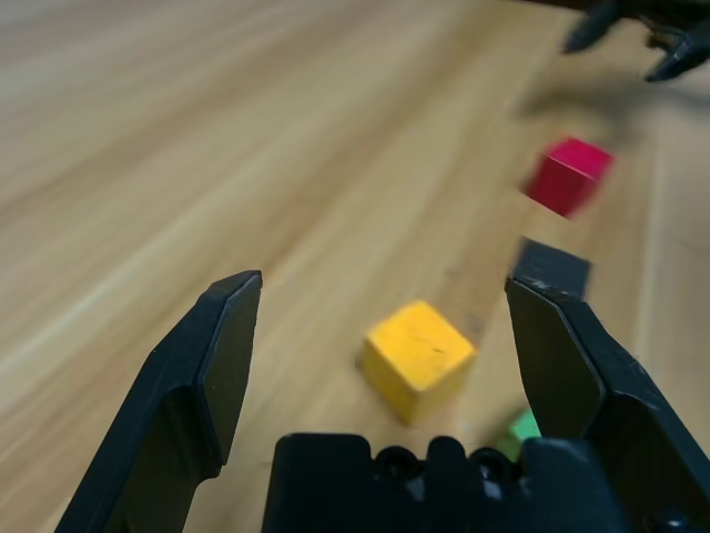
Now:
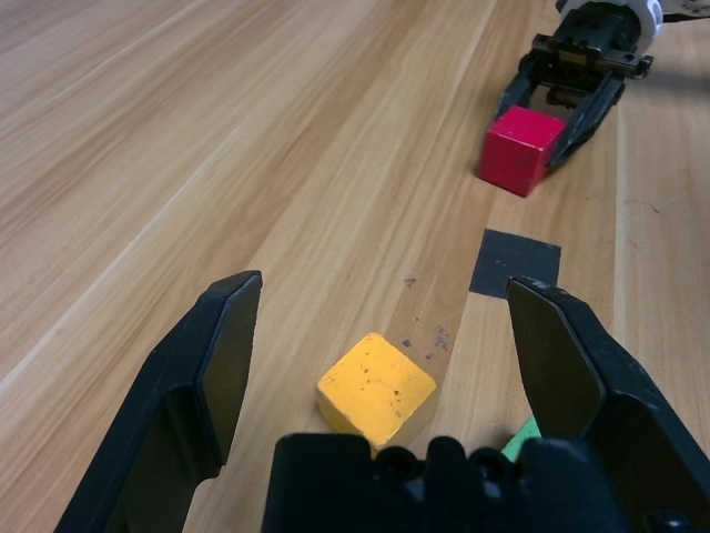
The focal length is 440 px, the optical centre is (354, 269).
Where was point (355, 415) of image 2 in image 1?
[399, 364]
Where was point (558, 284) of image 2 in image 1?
[587, 293]
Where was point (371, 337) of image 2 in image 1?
[417, 304]
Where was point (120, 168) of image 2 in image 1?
[194, 144]
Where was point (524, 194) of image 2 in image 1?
[563, 213]
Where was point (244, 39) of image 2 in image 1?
[314, 49]
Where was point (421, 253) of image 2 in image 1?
[462, 250]
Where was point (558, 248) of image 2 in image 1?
[588, 262]
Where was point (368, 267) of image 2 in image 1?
[413, 255]
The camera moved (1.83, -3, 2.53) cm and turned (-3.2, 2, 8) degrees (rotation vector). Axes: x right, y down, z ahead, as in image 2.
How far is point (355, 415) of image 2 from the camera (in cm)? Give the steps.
In image 1: (399, 364)
Lens distortion: small
With the camera's turn undone = (399, 364) rotated by (3.2, -2, -8) degrees = (394, 332)
Shift in y = 332 - 415 = -83 px
Pixels from centre = 332 - 269 = 63 px
Depth = (focal length * move down - pixels from centre * move ahead) / shift = (440 * (-3) - 63 * 2.53) / (-83) = (-1320 - 159.39) / (-83) = -1479.39 / (-83) = 17.8 cm
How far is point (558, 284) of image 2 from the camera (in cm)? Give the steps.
In image 1: (587, 293)
Lens distortion: small
With the camera's turn undone = (587, 293) rotated by (3.2, -2, -8) degrees = (567, 237)
Shift in y = 237 - 284 = -47 px
Pixels from centre = 237 - 269 = -32 px
Depth = (focal length * move down - pixels from centre * move ahead) / shift = (440 * (-3) - (-32) * 2.53) / (-47) = (-1320 - (-80.96)) / (-47) = -1239.04 / (-47) = 26.4 cm
